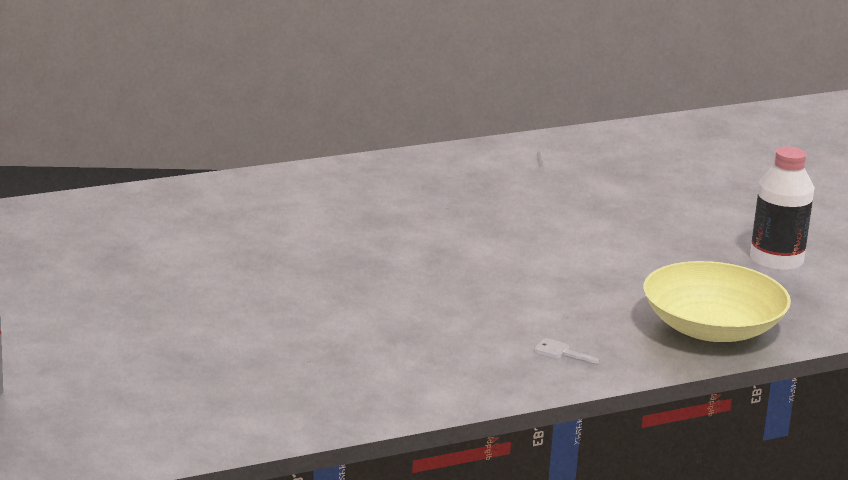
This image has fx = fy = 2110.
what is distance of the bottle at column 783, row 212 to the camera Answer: 2.08 metres.
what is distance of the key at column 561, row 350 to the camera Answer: 1.92 metres.
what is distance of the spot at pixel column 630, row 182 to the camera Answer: 2.29 metres.
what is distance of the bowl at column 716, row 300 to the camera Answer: 2.02 metres.
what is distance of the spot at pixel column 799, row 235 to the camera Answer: 2.10 metres.
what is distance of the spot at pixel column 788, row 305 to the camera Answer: 1.96 metres.
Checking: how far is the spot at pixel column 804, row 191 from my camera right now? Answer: 2.08 metres.
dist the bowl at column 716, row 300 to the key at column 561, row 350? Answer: 0.19 metres.
